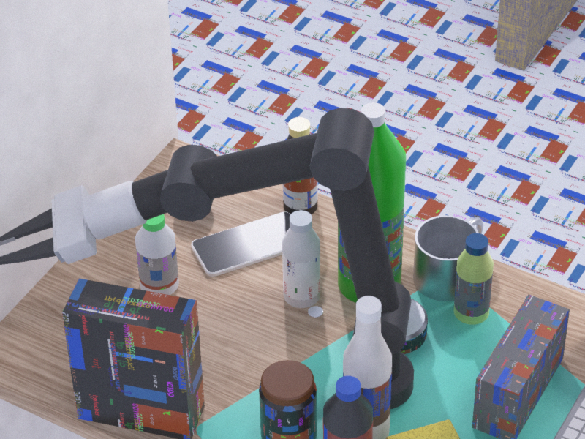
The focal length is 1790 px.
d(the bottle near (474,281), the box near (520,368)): 0.17 metres
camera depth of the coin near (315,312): 2.43 metres
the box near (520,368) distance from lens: 2.23 metres
